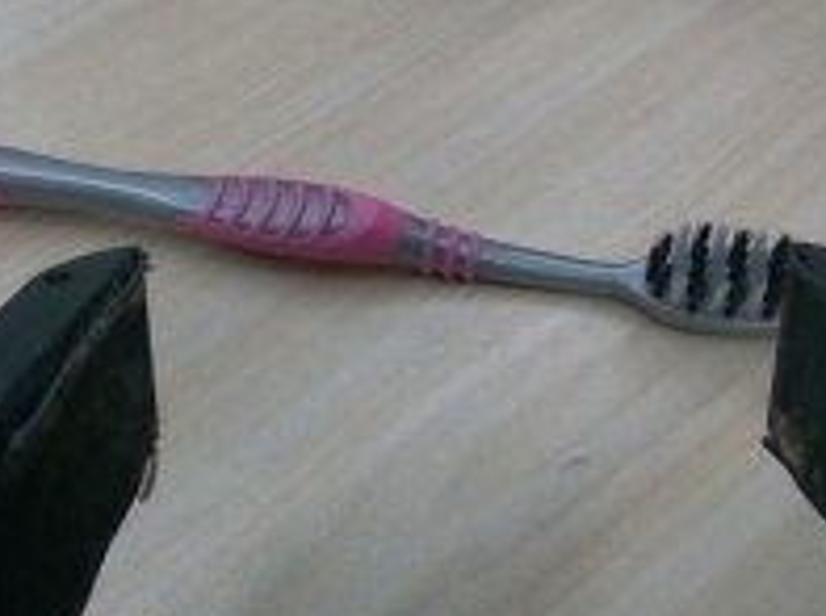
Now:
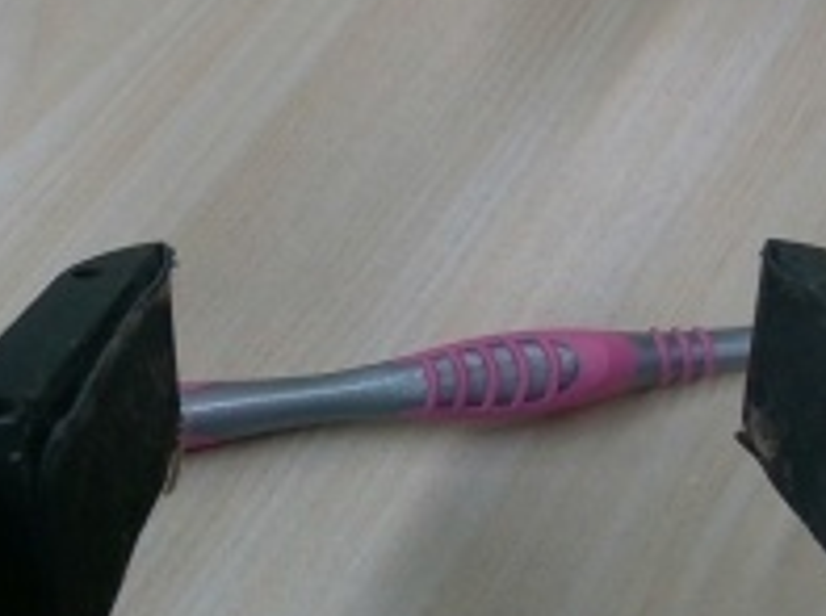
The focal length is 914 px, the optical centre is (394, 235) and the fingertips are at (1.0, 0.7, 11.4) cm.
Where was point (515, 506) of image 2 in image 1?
[253, 338]
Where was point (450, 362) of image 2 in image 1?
[239, 187]
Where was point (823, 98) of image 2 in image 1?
[668, 99]
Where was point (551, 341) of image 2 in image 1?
[334, 194]
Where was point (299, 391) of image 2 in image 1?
[96, 178]
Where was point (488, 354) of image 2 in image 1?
[275, 189]
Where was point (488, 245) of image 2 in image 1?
[325, 128]
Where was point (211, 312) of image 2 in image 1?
[56, 110]
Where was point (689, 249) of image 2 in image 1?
[499, 181]
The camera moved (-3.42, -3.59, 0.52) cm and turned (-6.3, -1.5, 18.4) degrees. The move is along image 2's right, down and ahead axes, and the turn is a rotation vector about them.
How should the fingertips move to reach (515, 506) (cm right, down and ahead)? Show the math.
Match in image 1: (253, 338)
Lens distortion: small
Without the rotation = (253, 338) rotated by (6.3, 1.5, -18.4) degrees = (301, 273)
Parallax in y = 273 - 506 = -233 px
Pixels from centre = 273 - 235 = 38 px
Depth = (focal length * move down - pixels from centre * move ahead) / parallax = (914 * (-3.59) - 38 * 0.52) / (-233) = (-3281.26 - 19.76) / (-233) = -3301.02 / (-233) = 14.2 cm
Right of the camera = (x - centre x) * depth / focal length = (515 - 394) * 14.2 / 914 = 1.9 cm
Down from the camera = (y - centre y) * depth / focal length = (506 - 235) * 14.2 / 914 = 4.2 cm
From the fingertips = (right, down, depth) - fingertips = (1.9, 4.2, 14.2) - (1.0, 0.7, 11.4) = (0.9, 3.5, 2.8) cm
Between the fingers? no
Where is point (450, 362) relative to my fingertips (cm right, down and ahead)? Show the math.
Match in image 1: (239, 187)
Lens distortion: small
Without the rotation = (239, 187) rotated by (6.3, 1.5, -18.4) degrees = (239, 136)
Parallax in y = 136 - 362 = -226 px
Pixels from centre = 136 - 235 = -99 px
Depth = (focal length * move down - pixels from centre * move ahead) / parallax = (914 * (-3.59) - (-99) * 0.52) / (-226) = (-3281.26 - (-51.48)) / (-226) = -3229.78 / (-226) = 14.3 cm
Right of the camera = (x - centre x) * depth / focal length = (450 - 394) * 14.3 / 914 = 0.9 cm
Down from the camera = (y - centre y) * depth / focal length = (362 - 235) * 14.3 / 914 = 2.0 cm
From the fingertips = (right, down, depth) - fingertips = (0.9, 2.0, 14.3) - (1.0, 0.7, 11.4) = (-0.1, 1.3, 2.9) cm
Between the fingers? no
